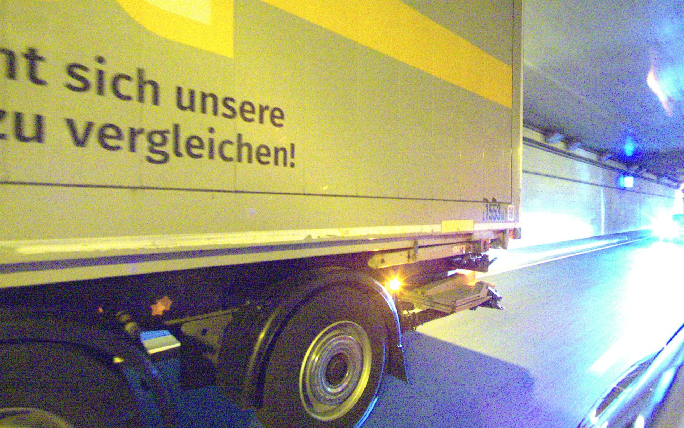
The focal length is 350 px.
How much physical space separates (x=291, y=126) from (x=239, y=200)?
1.59 ft

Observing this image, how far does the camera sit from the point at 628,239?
18451mm

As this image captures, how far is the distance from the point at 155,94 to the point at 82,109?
0.26 meters

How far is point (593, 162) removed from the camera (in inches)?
710

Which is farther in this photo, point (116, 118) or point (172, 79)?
point (172, 79)

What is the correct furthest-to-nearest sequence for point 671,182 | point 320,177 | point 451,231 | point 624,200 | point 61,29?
point 671,182
point 624,200
point 451,231
point 320,177
point 61,29

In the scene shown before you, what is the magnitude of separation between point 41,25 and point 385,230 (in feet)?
6.47

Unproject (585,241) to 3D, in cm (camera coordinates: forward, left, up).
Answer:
(1490, -1047, -129)

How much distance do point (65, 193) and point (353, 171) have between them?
1451mm

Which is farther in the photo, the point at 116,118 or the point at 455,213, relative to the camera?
the point at 455,213

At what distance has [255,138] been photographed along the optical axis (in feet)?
5.71

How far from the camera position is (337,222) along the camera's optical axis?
2017 mm

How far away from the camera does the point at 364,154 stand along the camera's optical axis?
2.25 meters

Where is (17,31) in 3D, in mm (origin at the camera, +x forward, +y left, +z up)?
(1218, 1102, 591)

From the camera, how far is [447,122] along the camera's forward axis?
287cm

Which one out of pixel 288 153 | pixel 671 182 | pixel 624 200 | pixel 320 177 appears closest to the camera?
pixel 288 153

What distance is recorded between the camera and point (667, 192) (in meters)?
31.7

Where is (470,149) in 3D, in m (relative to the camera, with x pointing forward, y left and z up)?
(3.12, -1.17, 0.51)

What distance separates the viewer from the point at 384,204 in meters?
2.39

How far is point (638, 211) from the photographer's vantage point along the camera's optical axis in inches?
972

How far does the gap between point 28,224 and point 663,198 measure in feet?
137

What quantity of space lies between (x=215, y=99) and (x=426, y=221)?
1.60m
